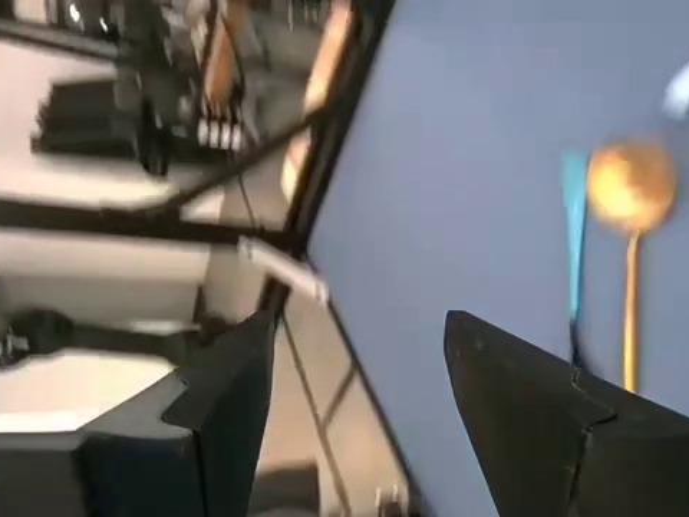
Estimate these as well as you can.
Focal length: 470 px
- quick q: pixel (x=626, y=233) under 200 millimetres from the cam?
[A] Yes [B] No
- [B]
- Say how far pixel (x=131, y=315) is from pixel (x=191, y=267).
[A] 455 millimetres [B] 1384 millimetres [C] 794 millimetres
- [C]
- What's the depth of pixel (x=220, y=431) in this frame?
[A] 34 millimetres [B] 64 millimetres
- [B]
